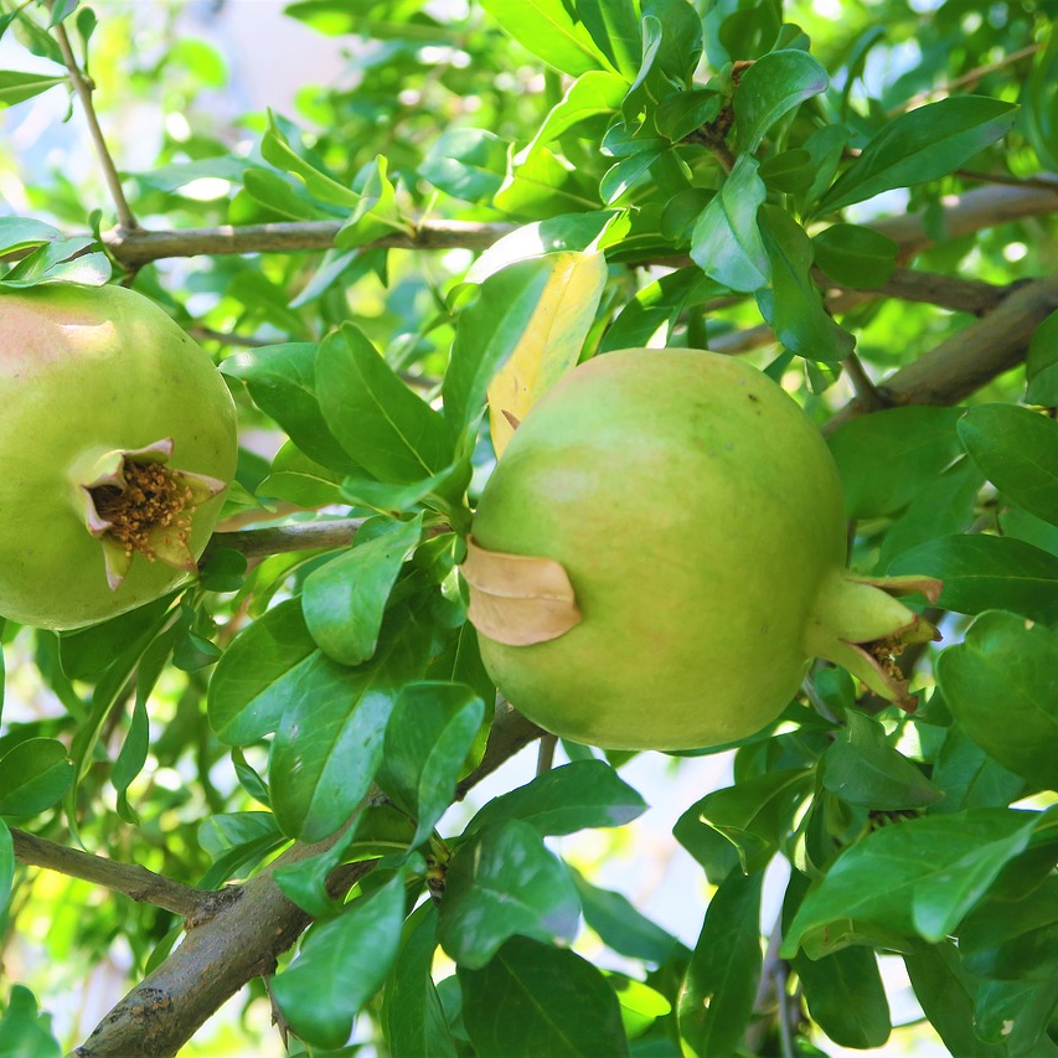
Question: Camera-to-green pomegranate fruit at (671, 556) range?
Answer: 351mm

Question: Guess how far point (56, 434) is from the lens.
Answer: 387mm

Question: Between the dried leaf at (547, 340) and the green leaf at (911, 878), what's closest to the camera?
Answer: the green leaf

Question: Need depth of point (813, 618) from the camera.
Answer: 370mm

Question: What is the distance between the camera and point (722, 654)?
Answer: 356mm

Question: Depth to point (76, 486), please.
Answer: 388mm

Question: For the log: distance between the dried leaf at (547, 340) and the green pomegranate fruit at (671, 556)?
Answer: 68mm

